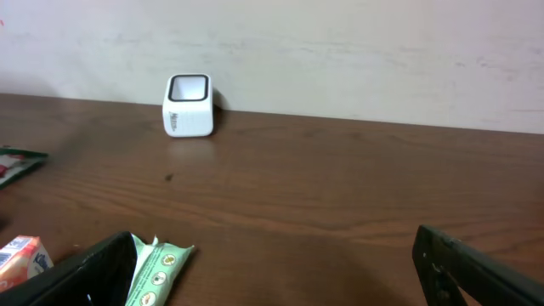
Q1. How wide is the scanner at column 189, row 105, so I know how far to open the claw (inches)?
A1. about 3.5 inches

Q2. Which has the larger depth value, the mint packet at column 157, row 268 or the scanner at column 189, row 105?
A2. the scanner

